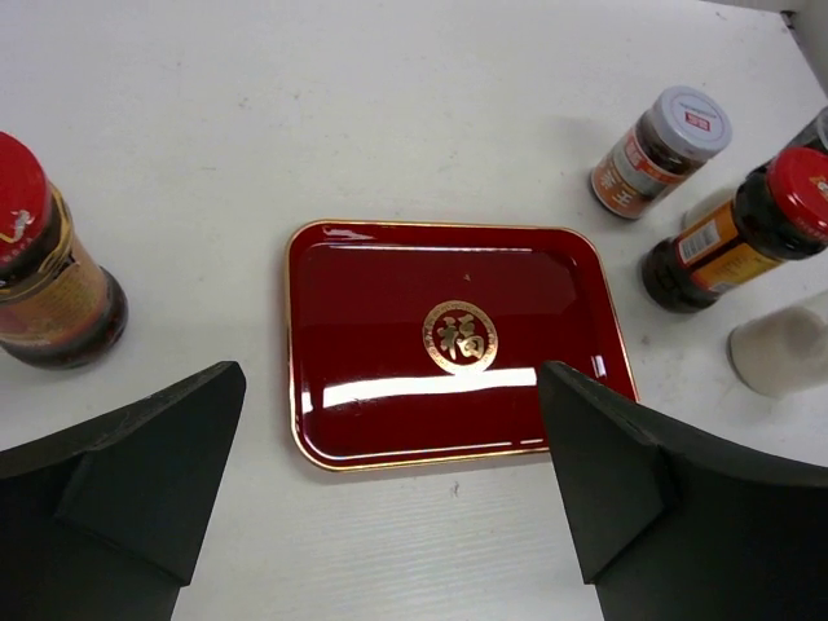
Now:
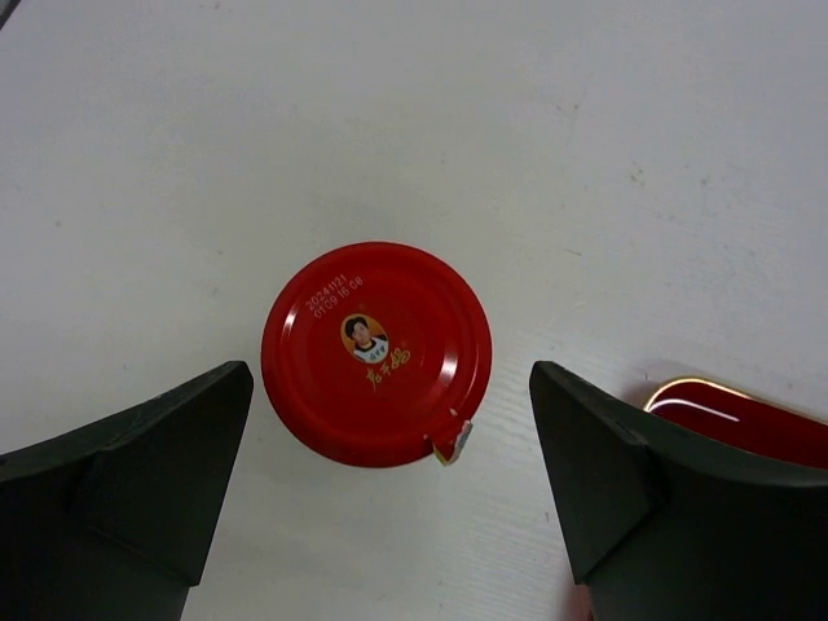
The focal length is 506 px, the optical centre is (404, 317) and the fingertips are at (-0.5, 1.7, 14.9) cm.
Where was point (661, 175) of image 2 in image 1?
[263, 98]
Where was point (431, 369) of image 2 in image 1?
out of view
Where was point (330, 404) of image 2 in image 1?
out of view
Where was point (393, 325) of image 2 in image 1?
out of view
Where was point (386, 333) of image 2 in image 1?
out of view
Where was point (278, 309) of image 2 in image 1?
out of view
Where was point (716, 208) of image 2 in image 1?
[311, 112]
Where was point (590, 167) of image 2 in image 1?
[203, 104]
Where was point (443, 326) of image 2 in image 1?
out of view
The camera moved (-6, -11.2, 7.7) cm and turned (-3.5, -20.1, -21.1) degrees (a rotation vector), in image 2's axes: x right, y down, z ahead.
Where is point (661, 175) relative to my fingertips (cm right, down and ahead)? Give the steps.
Match in image 1: (263, 98)
Lens distortion: small
Without the rotation = (263, 98) rotated by (3.5, 20.1, 21.1) degrees = (534, 58)
Shift in x = 534 - 661 = -127 px
Pixels from centre = 534 - 404 = 130 px
Depth = (focal length · move right - pixels from centre · move ahead) / shift = (506 · (-6) - 130 · 7.7) / (-127) = (-3036 - 1001) / (-127) = -4037 / (-127) = 31.8 cm
Right of the camera ≈ 16.4 cm
Down from the camera ≈ -9.1 cm
From the fingertips = (right, down, depth) - fingertips = (16.4, -9.1, 31.8) - (-0.5, 1.7, 14.9) = (16.9, -10.8, 16.9) cm
Between the fingers? no
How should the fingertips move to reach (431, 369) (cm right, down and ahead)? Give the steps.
Match in image 1: out of view, so can't triangulate
Depth by eye ≈ 13.7 cm
Right of the camera = (x - centre x) · depth / focal length = (431 - 404) · 13.7 / 506 = 0.7 cm
Down from the camera = (y - centre y) · depth / focal length = (369 - 317) · 13.7 / 506 = 1.4 cm
From the fingertips = (right, down, depth) - fingertips = (0.7, 1.4, 13.7) - (-0.5, 1.7, 14.9) = (1.2, -0.3, -1.2) cm
Between the fingers? maybe
